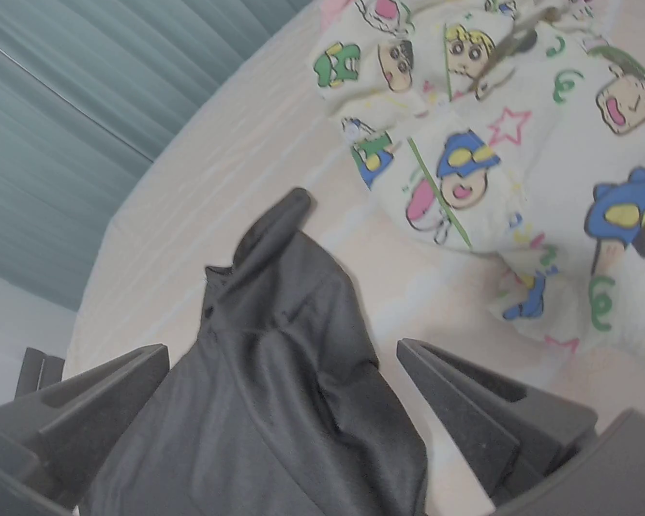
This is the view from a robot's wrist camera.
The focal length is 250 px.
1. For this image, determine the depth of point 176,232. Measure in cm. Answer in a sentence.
It's about 38.0 centimetres away.
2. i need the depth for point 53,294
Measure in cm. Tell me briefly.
Roughly 137.2 centimetres.
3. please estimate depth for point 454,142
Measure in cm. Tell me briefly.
13.5 centimetres, roughly.
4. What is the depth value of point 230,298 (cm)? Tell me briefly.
Close to 19.9 centimetres.
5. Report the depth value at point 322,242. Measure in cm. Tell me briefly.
20.4 centimetres from the camera.
